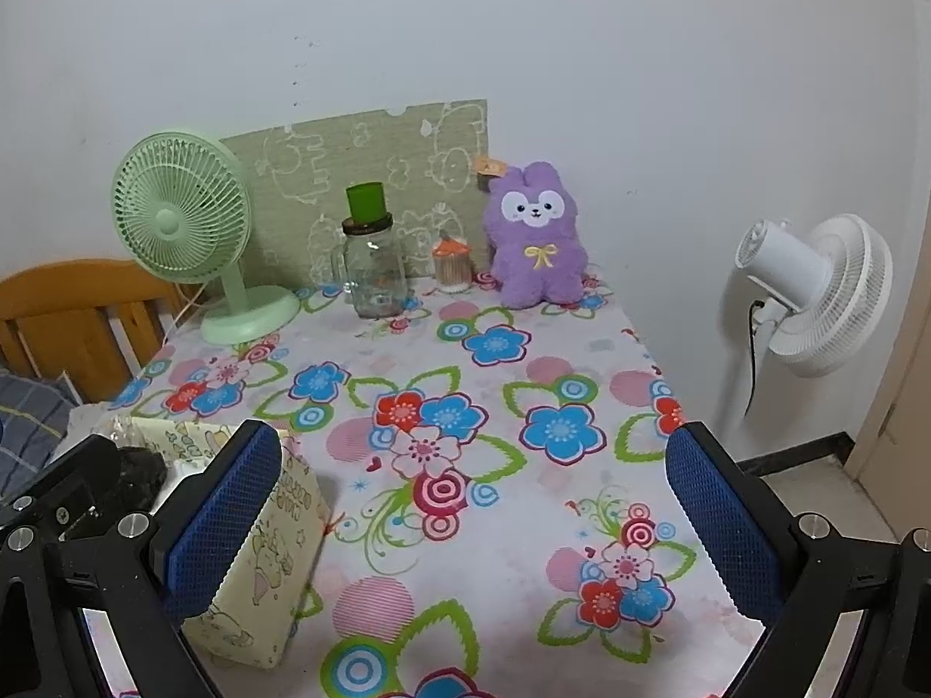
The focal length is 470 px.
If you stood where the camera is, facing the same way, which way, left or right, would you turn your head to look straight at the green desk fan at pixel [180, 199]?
Left.
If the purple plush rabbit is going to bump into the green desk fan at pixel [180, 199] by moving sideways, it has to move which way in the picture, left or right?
Left.
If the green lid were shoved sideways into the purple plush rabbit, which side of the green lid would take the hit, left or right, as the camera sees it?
Right.
